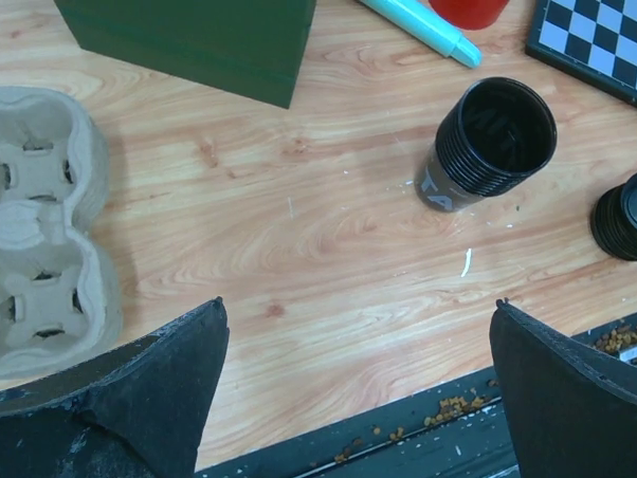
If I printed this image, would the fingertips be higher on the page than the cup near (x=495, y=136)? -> No.
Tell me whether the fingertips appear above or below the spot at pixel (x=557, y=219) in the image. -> The fingertips appear below the spot at pixel (x=557, y=219) in the image.
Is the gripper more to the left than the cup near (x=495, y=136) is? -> Yes
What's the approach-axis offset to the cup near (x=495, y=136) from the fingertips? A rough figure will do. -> Still 279 mm.
